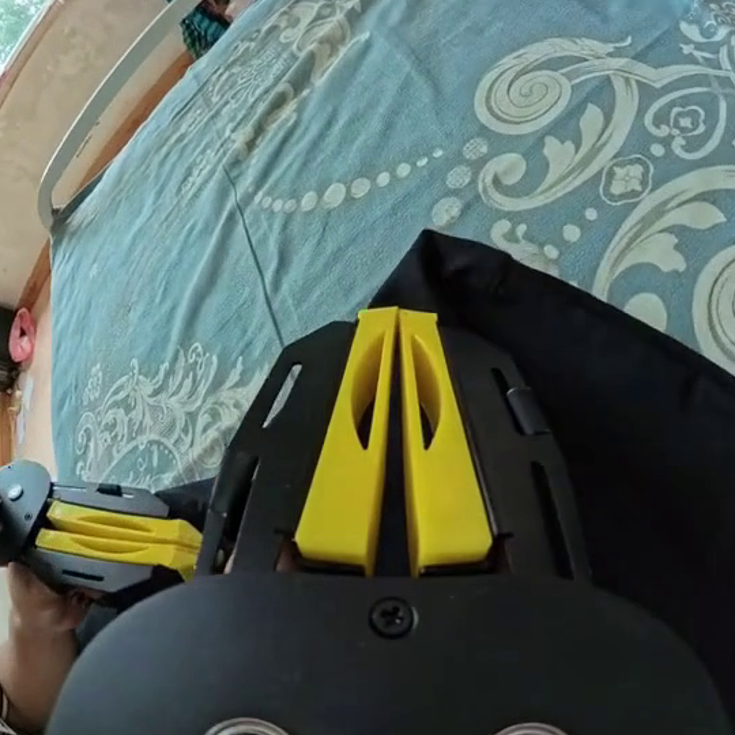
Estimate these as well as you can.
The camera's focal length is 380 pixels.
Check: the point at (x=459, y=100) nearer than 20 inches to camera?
Yes.
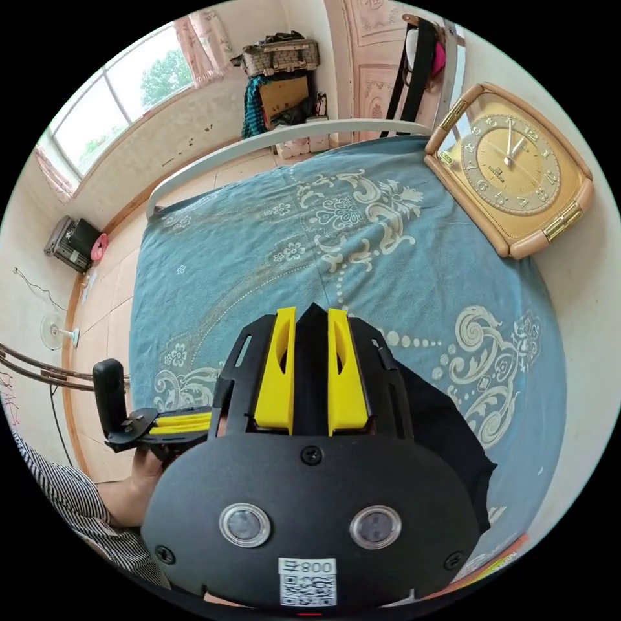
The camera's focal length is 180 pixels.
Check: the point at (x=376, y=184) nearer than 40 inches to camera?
Yes.
